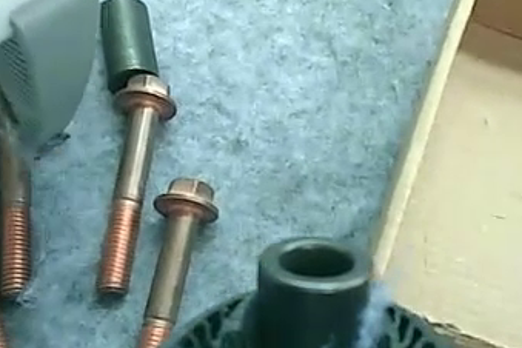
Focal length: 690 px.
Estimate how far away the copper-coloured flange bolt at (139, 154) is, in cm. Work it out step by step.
Actual size ≈ 7.2 cm
Opposite edges: (126, 290), (148, 76)
Size in the image = √((148 − 126)² + (290 − 76)²) = 215 px
Distance from the camera = focal length × actual size ÷ size in the image = 690 × 7.2 ÷ 215 = 23.1 cm
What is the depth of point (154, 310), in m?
0.205
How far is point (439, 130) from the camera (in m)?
0.263
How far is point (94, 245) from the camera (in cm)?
22.0
